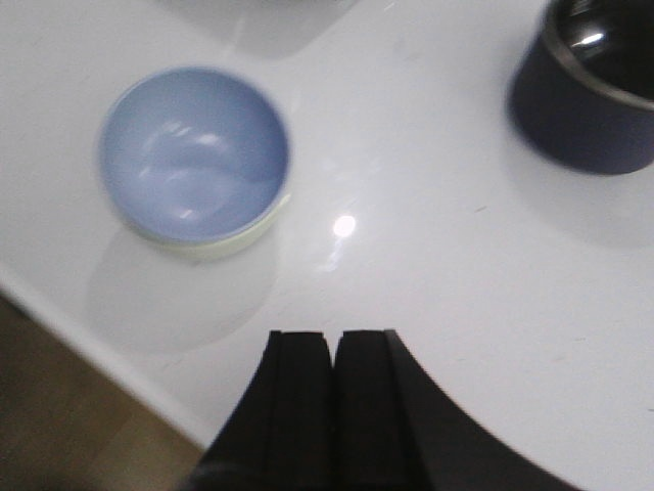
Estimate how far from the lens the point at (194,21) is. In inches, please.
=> 21.8 in
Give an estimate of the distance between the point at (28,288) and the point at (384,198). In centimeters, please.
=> 29.3 cm
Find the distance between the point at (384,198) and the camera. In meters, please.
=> 0.446 m
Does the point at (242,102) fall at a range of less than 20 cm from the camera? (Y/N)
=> N
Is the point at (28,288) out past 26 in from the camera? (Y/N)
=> N
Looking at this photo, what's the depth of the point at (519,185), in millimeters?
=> 463 mm
